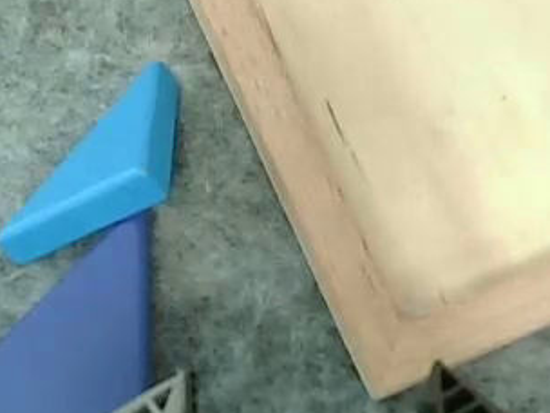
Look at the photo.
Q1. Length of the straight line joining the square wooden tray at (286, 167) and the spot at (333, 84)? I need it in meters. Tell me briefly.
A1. About 0.029 metres apart.

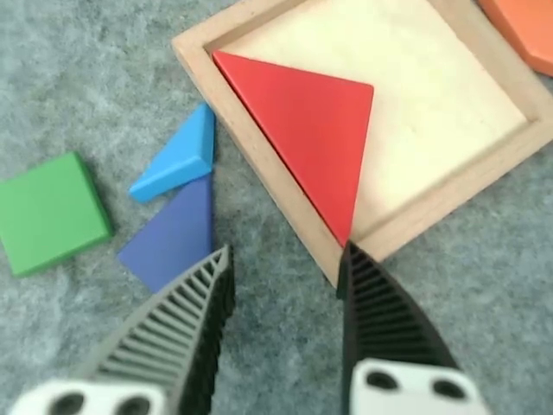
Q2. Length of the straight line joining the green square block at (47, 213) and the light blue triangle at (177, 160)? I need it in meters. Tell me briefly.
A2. About 0.051 metres apart.

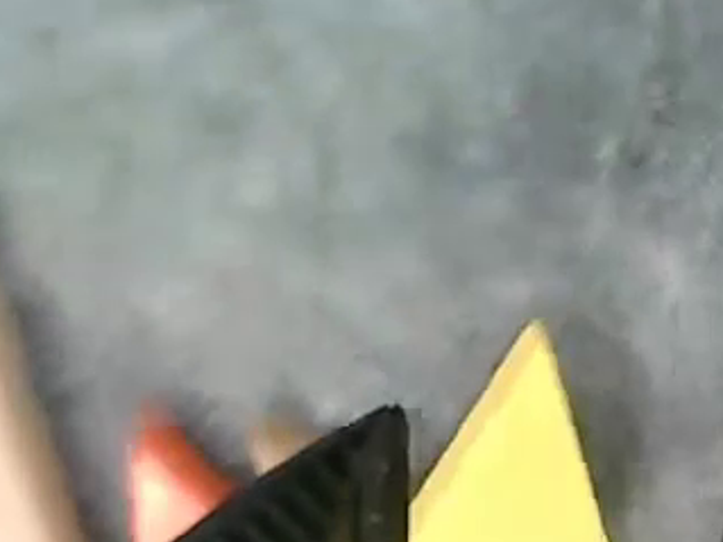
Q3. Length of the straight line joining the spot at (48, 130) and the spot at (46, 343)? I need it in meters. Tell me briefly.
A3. About 0.035 metres apart.

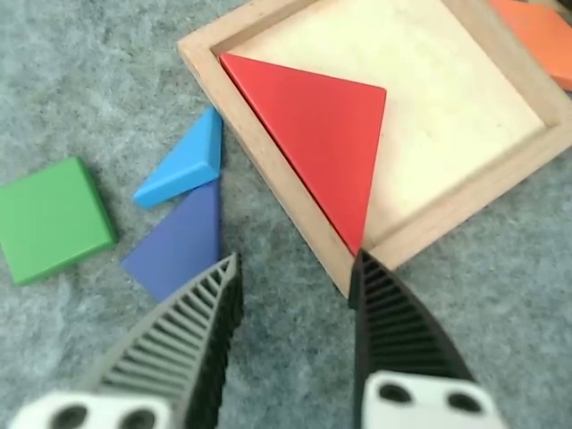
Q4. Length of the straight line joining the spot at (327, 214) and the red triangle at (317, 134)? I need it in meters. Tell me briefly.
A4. About 0.031 metres apart.

